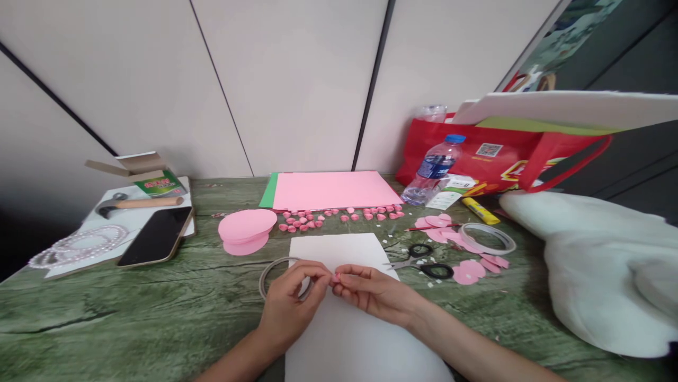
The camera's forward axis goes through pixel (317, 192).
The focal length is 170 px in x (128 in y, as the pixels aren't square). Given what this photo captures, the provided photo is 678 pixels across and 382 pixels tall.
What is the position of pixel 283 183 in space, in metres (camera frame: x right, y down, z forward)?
(-0.107, -0.037, 0.534)

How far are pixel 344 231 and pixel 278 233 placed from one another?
14.5cm

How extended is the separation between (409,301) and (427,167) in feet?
1.051

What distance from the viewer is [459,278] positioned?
28.5 cm

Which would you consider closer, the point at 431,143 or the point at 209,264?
the point at 209,264

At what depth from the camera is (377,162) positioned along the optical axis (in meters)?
0.581

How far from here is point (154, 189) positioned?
0.404 m

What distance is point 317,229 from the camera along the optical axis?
37.7 centimetres

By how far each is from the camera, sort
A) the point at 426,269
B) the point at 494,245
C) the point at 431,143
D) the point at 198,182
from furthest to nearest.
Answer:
the point at 198,182, the point at 431,143, the point at 494,245, the point at 426,269

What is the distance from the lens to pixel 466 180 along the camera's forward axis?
1.212 feet

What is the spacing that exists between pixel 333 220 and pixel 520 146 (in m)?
0.432

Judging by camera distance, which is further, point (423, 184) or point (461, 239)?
point (423, 184)

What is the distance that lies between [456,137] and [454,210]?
256mm

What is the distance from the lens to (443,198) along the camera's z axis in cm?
41.3

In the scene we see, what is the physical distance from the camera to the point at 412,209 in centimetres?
44.5

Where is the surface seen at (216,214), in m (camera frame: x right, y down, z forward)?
(-0.244, 0.072, 0.410)

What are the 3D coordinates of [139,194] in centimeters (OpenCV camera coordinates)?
(-46.8, 0.5, 44.3)

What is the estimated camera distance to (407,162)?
0.517m

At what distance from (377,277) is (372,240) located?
0.387 feet

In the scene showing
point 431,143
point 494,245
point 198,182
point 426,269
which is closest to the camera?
point 426,269

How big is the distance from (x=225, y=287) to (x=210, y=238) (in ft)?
0.444

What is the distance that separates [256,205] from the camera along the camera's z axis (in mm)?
444
